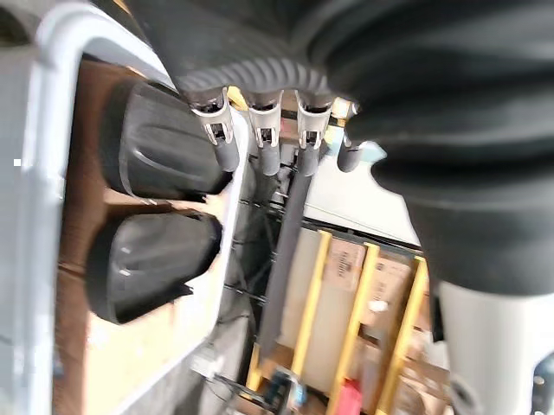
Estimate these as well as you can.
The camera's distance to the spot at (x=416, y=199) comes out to 5.9 centimeters.
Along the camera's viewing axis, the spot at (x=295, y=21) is 5.5 centimeters out.
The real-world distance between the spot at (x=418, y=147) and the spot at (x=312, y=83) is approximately 4.2 centimeters.
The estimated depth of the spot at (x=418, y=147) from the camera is 5.5 centimeters.
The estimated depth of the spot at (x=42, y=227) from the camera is 24.9 centimeters.
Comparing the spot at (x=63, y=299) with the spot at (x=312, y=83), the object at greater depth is the spot at (x=63, y=299).
